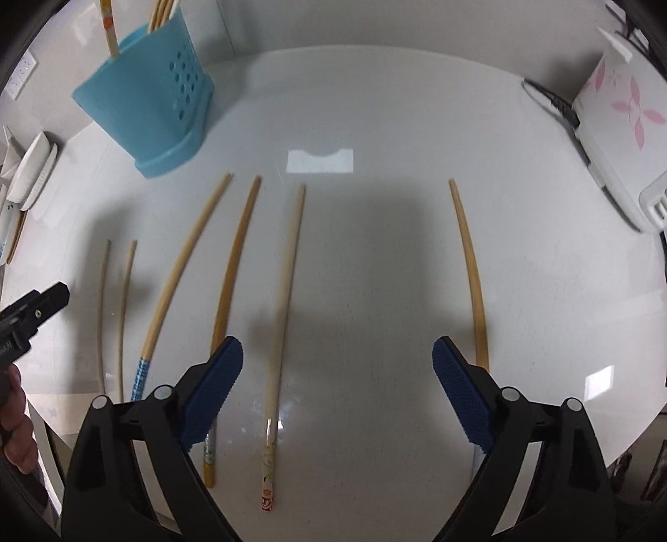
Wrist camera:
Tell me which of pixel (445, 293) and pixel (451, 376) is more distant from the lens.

Pixel (445, 293).

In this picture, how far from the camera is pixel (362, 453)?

131 millimeters.

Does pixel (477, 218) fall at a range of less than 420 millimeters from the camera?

Yes.

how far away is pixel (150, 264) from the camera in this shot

172 millimeters.

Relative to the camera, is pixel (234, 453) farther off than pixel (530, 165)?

No.

